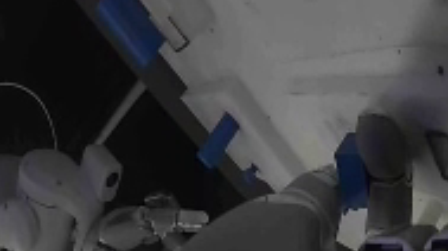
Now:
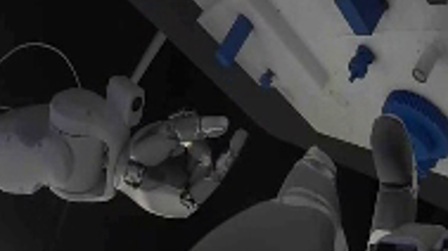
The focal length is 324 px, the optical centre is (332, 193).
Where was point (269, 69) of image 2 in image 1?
[253, 165]
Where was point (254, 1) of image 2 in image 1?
[243, 106]
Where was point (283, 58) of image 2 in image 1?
[269, 163]
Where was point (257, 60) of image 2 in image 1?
[242, 154]
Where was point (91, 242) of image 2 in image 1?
out of view
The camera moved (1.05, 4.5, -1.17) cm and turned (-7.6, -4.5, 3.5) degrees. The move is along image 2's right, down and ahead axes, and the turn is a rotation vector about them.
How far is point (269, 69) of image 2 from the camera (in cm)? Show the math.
In image 1: (253, 165)
Lens distortion: too large to triangulate
Estimated depth: about 33.2 cm
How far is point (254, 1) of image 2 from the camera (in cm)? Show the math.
In image 1: (243, 106)
Lens distortion: too large to triangulate
Estimated depth: about 23.6 cm
